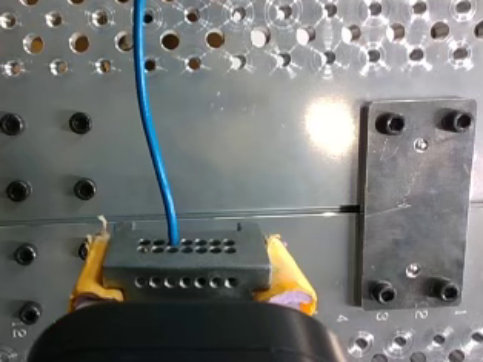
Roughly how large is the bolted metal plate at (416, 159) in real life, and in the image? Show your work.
Real size ≈ 9.9 cm
Opposite edges: (415, 306), (418, 100)
Size in pixels = √((418 - 415)² + (306 - 100)²) = 206 px
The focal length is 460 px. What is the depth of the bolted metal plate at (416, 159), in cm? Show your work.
Distance from the camera = focal length · real size / size in pixels = 460 · 9.9 / 206 = 22.1 cm
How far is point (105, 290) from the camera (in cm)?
11.3
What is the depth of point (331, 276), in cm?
22.8
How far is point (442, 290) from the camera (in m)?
0.222
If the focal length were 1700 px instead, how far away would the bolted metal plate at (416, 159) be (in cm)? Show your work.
Distance from the camera = focal length · real size / size in pixels = 1700 · 9.9 / 206 = 81.7 cm
